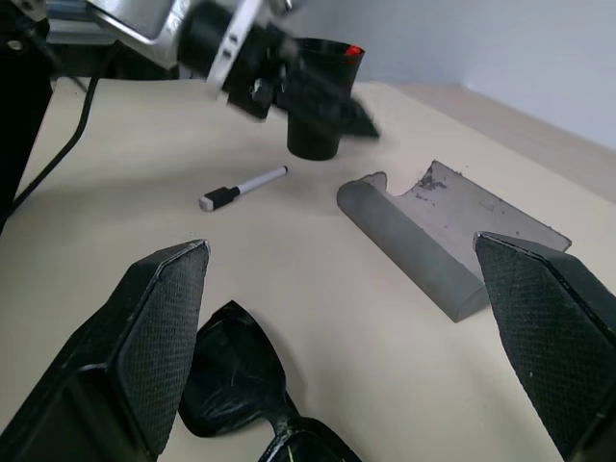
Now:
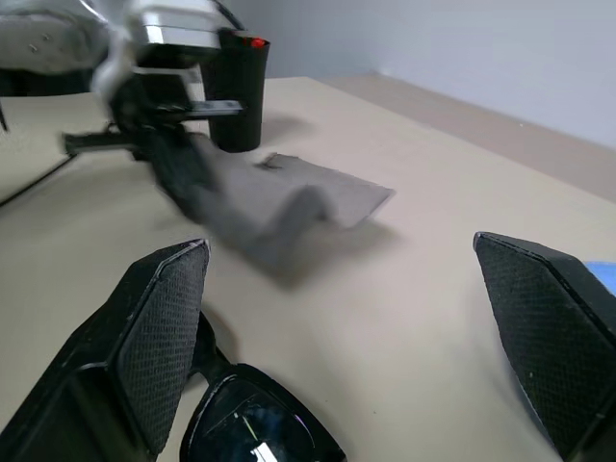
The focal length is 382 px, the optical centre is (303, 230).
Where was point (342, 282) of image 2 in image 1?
[421, 318]
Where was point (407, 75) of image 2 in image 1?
[494, 92]
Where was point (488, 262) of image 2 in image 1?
on the gripper
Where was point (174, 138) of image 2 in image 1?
moved
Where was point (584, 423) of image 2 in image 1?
on the gripper
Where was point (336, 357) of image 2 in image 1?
[413, 403]
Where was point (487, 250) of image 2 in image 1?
on the gripper
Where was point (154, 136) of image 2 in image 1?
moved
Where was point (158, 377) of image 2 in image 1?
on the gripper
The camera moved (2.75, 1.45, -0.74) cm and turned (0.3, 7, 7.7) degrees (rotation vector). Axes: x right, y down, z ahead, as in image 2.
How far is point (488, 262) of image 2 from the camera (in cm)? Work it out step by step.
Same point in image 1: it moves with the camera, so can't triangulate
Depth by eye ≈ 9.5 cm
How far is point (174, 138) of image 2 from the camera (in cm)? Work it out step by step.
Same point in image 1: it moved, so can't triangulate
Depth by eye ≈ 24.9 cm
